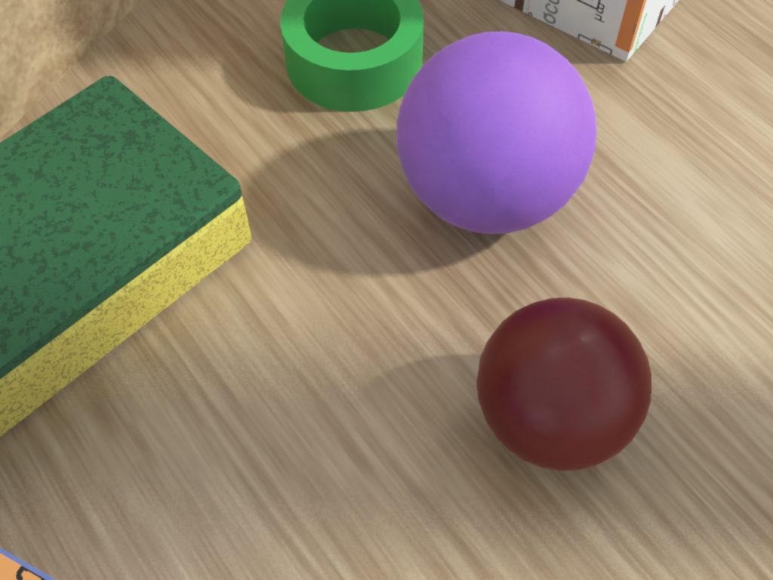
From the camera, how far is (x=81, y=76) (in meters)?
0.316

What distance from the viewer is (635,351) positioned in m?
0.217

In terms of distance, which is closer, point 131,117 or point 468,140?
point 468,140

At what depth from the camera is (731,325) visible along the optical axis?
0.263 metres

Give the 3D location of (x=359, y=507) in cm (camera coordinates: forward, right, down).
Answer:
(23.5, -0.7, 5.6)

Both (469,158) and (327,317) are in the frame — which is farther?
(327,317)

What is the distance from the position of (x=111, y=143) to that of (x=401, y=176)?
0.291 ft

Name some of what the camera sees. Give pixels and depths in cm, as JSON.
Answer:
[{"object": "ball", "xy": [496, 132], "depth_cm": 23.6}]

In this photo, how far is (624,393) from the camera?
8.31 inches

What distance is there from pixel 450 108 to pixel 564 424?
0.087 m

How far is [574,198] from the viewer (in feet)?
0.942

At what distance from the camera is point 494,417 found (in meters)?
0.221

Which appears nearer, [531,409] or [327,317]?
[531,409]

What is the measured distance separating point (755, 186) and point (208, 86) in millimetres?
182

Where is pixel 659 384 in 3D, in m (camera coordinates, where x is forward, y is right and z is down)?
(0.253, 0.075, 0.026)

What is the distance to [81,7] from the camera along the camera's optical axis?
0.310m

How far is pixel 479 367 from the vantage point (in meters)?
0.228

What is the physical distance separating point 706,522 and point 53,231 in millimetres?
186
